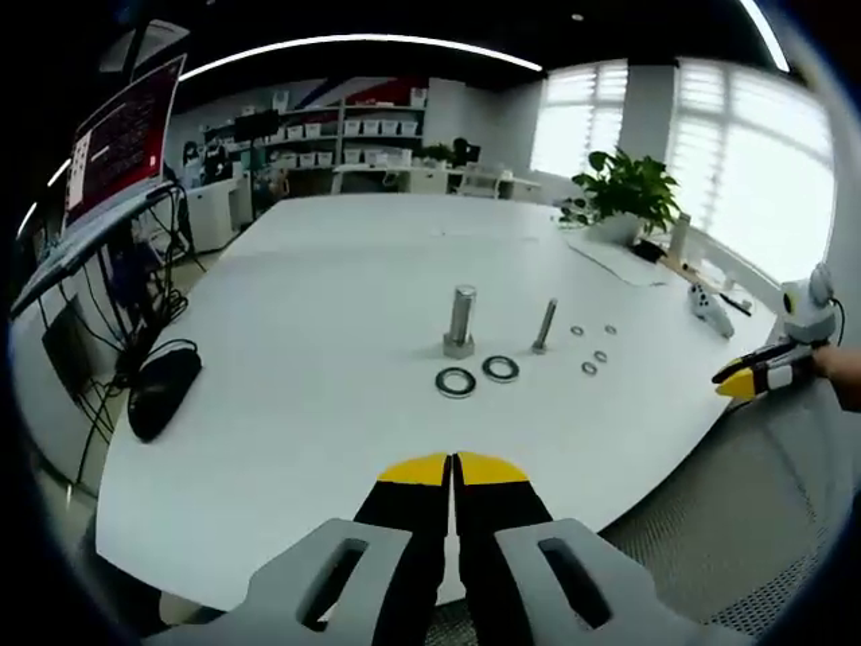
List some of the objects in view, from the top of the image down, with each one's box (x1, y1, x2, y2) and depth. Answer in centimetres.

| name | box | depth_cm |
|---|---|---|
| white storage bin | [362, 120, 379, 135] | 430.9 |
| white storage bin | [343, 120, 361, 136] | 422.4 |
| white storage bin | [304, 124, 322, 139] | 402.4 |
| green potted plant | [417, 143, 453, 167] | 322.1 |
| white storage bin | [343, 148, 362, 164] | 453.3 |
| green potted plant | [561, 149, 679, 245] | 77.0 |
| white storage bin | [299, 152, 316, 168] | 428.4 |
| white storage bin | [316, 152, 334, 167] | 439.0 |
| large metal bolt | [443, 285, 476, 359] | 27.4 |

